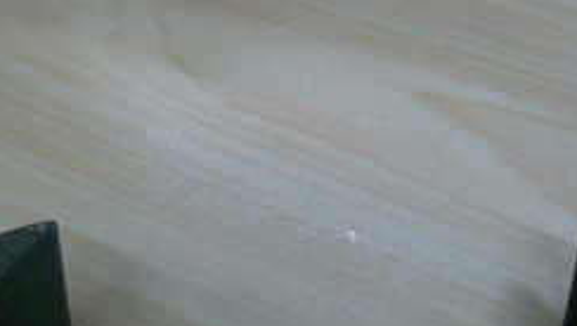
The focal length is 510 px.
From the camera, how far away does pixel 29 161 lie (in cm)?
11.2

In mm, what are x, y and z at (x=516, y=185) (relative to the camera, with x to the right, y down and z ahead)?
(50, 5, 113)

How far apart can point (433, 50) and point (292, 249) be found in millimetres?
65

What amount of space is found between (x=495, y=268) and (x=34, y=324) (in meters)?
0.085

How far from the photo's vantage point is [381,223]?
107 mm

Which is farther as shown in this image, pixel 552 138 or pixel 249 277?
pixel 552 138

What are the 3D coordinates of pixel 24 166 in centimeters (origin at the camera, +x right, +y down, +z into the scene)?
(-5.9, 0.1, 11.2)

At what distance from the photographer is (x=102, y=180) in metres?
0.110

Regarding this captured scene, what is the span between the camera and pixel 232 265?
10.1cm

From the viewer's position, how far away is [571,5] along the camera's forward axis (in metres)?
0.144

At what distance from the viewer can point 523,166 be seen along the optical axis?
0.116 meters

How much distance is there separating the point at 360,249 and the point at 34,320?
0.202ft

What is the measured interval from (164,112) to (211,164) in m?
0.019

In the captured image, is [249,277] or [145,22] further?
[145,22]

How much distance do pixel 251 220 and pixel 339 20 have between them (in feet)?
0.204

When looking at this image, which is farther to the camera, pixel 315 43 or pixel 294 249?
pixel 315 43

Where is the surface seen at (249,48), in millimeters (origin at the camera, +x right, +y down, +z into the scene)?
(-10, -29, 132)

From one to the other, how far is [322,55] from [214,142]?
0.037 meters

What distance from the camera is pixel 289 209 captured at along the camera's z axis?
10.8cm

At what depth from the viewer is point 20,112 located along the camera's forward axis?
0.119 meters

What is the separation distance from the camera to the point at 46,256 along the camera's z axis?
75 mm
